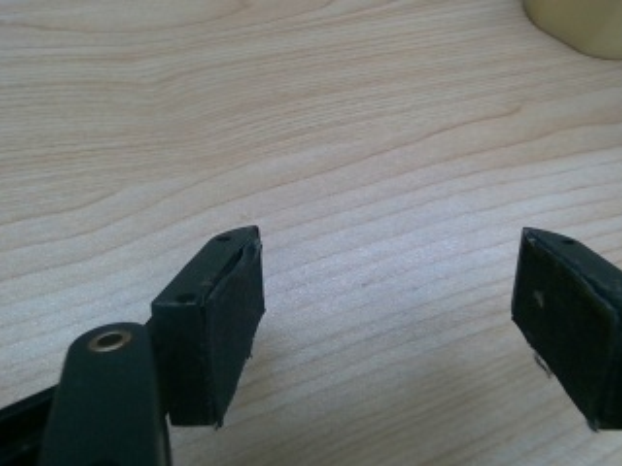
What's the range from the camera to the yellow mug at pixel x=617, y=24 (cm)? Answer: About 17.6 cm.
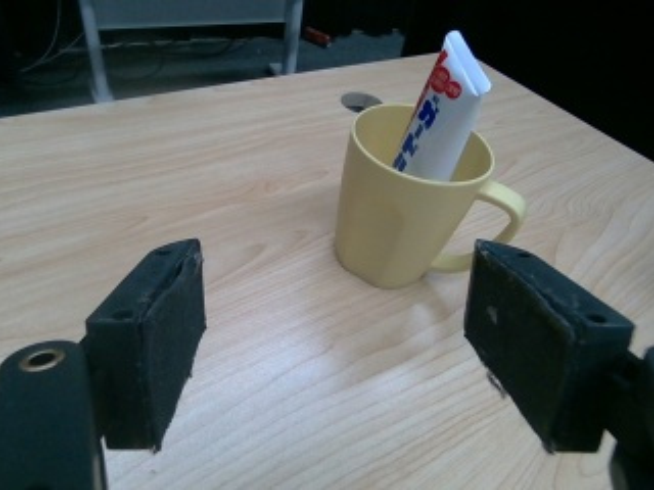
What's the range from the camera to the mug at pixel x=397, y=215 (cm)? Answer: About 26.3 cm.
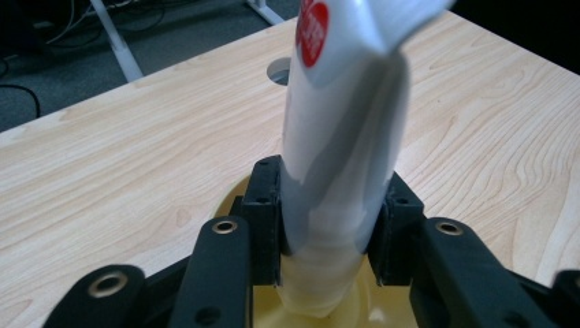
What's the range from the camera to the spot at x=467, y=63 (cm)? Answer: About 33.3 cm.
